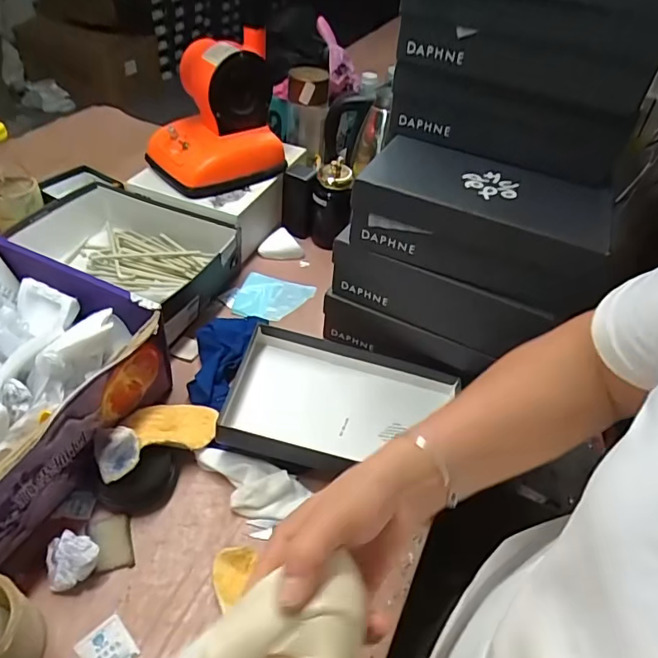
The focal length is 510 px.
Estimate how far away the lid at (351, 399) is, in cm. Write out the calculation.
Opposite edges: (249, 340), (452, 397)
Real span ≈ 30.3 cm
Span in pixels = √((452 − 249)² + (397 − 340)²) = 211 px
Distance = focal length × real span / span in pixels = 510 × 30.3 / 211 = 73.2 cm
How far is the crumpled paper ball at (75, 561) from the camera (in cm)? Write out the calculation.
Opposite edges: (66, 529), (66, 591)
Real span ≈ 6.5 cm
Span in pixels = 591 − 529 = 62 px
Distance = focal length × real span / span in pixels = 510 × 6.5 / 62 = 53.5 cm
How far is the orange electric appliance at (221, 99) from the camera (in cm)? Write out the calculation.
Opposite edges: (208, 38), (208, 197)
Real span ≈ 26.7 cm
Span in pixels = 197 − 38 = 159 px
Distance = focal length × real span / span in pixels = 510 × 26.7 / 159 = 85.6 cm
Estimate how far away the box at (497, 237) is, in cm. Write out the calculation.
Opposite edges: (352, 190), (608, 257)
Real span ≈ 34.2 cm
Span in pixels = √((608 − 352)² + (257 − 190)²) = 265 px
Distance = focal length × real span / span in pixels = 510 × 34.2 / 265 = 65.8 cm
